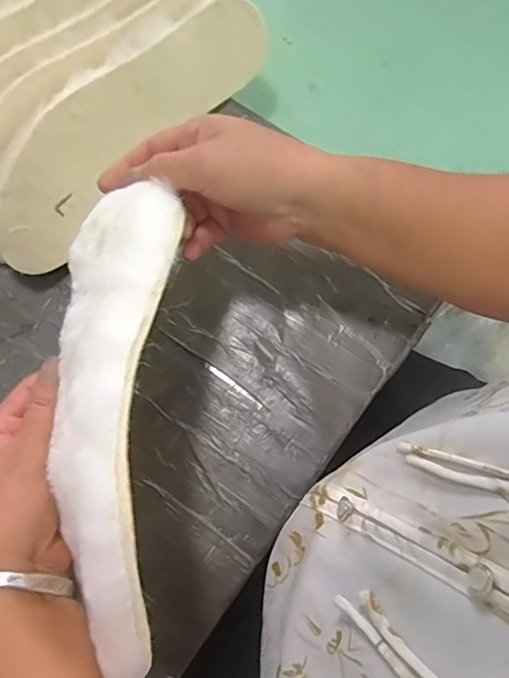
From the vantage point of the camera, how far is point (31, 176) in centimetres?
38.9

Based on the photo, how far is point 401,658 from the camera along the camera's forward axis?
0.719 feet

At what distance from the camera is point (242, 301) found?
0.436m

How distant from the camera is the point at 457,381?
52.8 centimetres

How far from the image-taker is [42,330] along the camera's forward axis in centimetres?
43.6

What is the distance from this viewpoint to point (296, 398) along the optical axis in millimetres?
417

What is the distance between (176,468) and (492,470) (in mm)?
240

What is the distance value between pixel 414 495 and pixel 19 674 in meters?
0.208

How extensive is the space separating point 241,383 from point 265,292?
0.077 m

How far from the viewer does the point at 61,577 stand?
28.2cm

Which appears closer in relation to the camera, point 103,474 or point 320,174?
point 103,474

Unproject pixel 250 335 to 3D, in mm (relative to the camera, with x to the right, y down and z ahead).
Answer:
(-3, -2, 429)

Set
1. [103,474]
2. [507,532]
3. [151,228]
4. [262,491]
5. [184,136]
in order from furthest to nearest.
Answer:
[262,491]
[184,136]
[151,228]
[103,474]
[507,532]

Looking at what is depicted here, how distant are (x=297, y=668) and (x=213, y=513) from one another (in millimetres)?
146

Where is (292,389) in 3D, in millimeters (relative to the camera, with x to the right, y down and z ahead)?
(30, 39, 419)

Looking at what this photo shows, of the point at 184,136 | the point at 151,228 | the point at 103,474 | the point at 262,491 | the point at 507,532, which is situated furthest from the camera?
the point at 262,491

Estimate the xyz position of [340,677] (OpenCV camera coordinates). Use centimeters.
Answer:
(3.9, 15.2, 23.8)

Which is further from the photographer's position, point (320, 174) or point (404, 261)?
point (404, 261)

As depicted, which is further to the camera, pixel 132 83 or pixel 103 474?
pixel 132 83

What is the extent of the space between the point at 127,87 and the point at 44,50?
0.067 meters

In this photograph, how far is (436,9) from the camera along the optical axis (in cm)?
60.7

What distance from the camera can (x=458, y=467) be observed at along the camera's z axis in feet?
0.837

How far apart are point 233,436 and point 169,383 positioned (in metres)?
0.066
